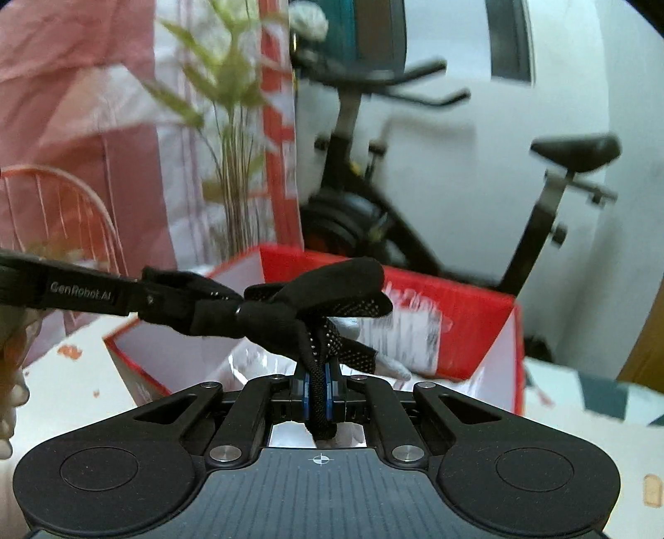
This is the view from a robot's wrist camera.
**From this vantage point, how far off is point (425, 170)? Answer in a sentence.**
It's about 96.1 centimeters away.

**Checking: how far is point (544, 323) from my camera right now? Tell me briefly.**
Somewhere near 91.7 centimeters.

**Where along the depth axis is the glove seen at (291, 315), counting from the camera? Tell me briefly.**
Close to 15.7 centimeters.

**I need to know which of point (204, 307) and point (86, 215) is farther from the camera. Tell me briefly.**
Point (86, 215), by depth.

